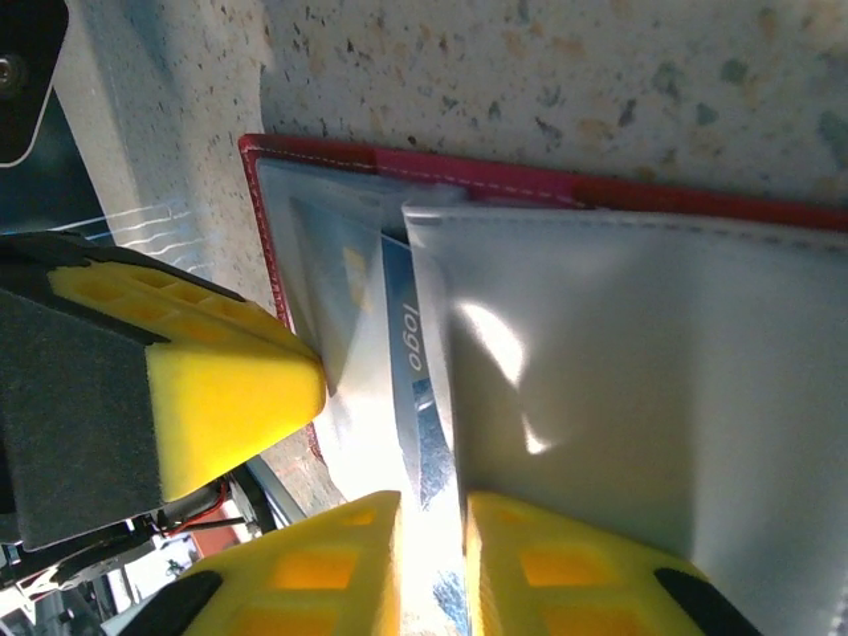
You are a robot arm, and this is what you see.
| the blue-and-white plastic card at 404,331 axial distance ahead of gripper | 1.9cm |
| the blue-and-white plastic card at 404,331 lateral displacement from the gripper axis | 0.5cm left |
